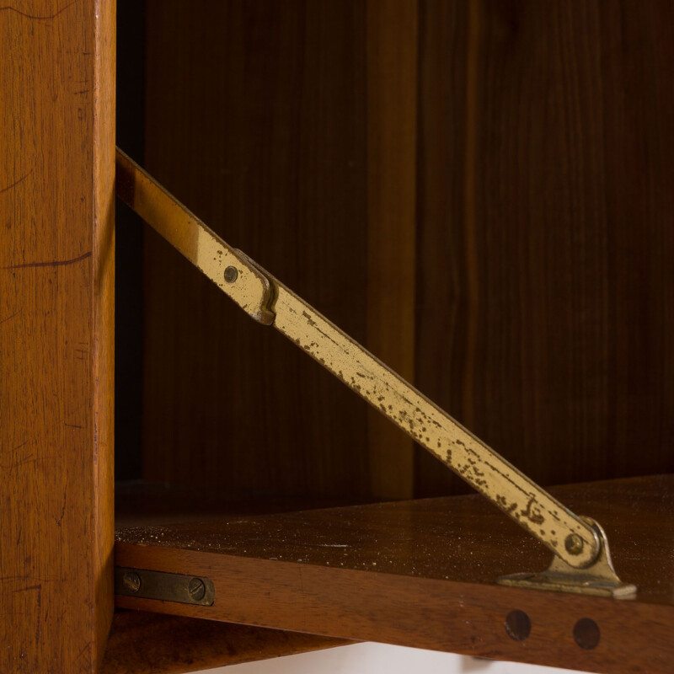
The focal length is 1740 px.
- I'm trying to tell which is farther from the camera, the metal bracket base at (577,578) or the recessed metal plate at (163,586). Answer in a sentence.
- The recessed metal plate is farther.
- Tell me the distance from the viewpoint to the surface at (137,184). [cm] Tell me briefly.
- About 68.0 cm.
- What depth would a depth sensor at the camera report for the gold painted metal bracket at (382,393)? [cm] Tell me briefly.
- Estimated at 60.4 cm.
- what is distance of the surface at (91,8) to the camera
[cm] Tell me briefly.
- 64.7 cm, roughly.
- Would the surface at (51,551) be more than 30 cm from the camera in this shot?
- yes
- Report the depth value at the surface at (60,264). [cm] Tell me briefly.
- Estimated at 65.0 cm.
